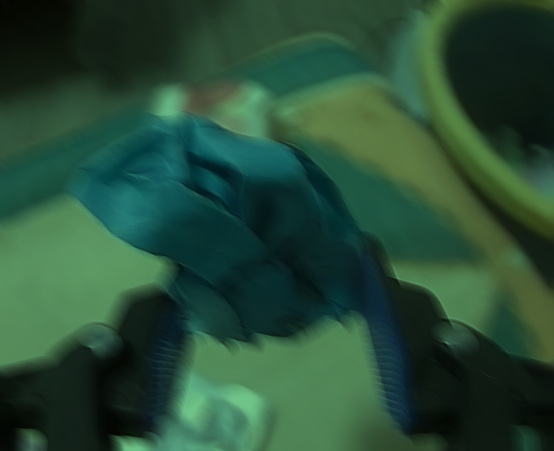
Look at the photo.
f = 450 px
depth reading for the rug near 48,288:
25 cm
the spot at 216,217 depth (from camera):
9 cm
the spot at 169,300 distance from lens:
9 cm
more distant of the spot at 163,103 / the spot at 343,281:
the spot at 163,103
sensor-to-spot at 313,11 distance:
70 cm
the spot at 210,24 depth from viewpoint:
69 cm
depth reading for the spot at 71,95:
63 cm
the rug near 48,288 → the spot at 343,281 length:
21 cm
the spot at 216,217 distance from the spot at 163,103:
21 cm
